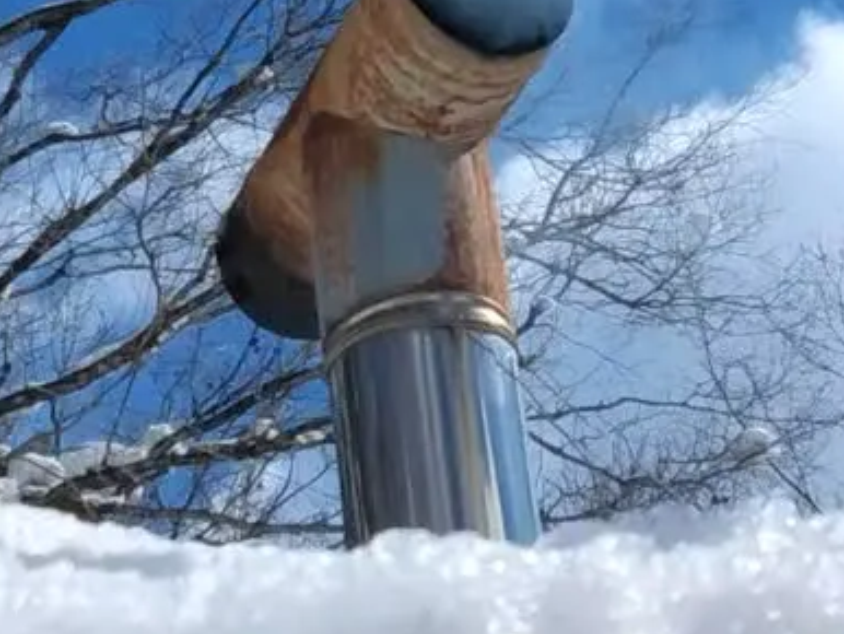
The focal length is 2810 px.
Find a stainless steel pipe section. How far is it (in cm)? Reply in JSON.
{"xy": [429, 418], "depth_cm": 249.7}
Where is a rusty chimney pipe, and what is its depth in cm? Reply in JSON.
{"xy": [409, 221], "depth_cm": 259.4}
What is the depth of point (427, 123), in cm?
260.6
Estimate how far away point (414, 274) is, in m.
2.568
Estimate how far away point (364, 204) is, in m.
2.621
